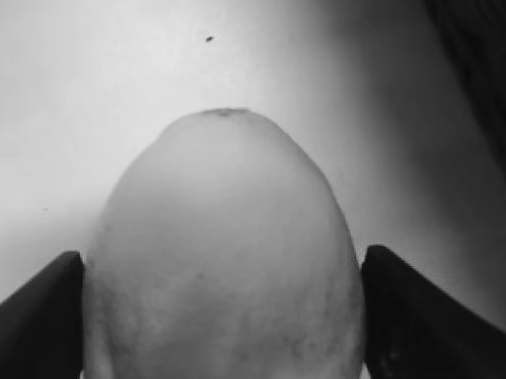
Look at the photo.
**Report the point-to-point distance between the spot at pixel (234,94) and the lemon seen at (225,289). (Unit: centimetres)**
7.2

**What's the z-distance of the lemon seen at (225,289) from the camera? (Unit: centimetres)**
8.4

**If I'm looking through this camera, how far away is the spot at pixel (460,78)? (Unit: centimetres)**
14.3

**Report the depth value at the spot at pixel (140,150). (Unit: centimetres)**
14.1

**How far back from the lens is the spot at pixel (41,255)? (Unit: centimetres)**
14.0

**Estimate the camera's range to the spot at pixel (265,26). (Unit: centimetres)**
14.0

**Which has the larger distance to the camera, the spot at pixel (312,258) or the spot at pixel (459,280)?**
spot at pixel (459,280)

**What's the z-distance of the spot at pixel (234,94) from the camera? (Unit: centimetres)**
14.1

